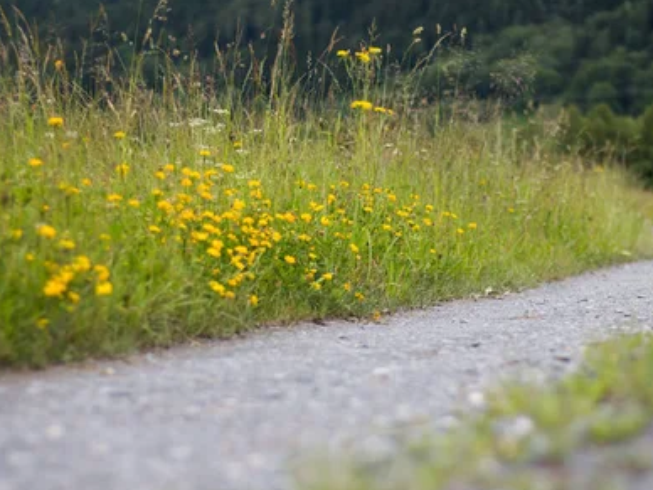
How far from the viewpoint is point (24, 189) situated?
227 inches

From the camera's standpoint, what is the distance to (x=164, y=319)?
18.8 ft

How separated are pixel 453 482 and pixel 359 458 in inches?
14.3

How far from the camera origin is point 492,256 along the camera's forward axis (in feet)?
32.6

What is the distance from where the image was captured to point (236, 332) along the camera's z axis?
6.42m

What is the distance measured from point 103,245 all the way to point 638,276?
27.0 feet

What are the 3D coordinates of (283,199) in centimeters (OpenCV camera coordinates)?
(-39, -41, 789)

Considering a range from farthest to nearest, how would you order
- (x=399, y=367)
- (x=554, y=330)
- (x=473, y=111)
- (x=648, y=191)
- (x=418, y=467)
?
(x=648, y=191)
(x=473, y=111)
(x=554, y=330)
(x=399, y=367)
(x=418, y=467)

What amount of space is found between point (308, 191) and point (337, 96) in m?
1.79

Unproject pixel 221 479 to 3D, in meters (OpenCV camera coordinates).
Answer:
(-0.36, 0.81, 3.01)

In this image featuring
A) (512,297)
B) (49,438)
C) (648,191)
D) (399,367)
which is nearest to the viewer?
(49,438)

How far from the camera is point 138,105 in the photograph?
7.64 m

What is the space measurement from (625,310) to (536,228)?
493 centimetres

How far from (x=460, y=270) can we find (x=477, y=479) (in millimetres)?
6462

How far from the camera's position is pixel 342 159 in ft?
29.6

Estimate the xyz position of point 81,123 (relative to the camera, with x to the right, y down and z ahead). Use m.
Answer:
(-2.04, -1.01, 7.38)

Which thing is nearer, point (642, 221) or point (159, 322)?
point (159, 322)

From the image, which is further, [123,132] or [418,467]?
[123,132]

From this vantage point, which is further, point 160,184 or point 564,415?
point 160,184

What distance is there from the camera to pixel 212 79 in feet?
27.2

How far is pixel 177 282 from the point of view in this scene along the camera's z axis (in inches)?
234

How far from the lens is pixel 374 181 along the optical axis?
8990 millimetres

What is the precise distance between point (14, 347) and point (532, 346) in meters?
3.14
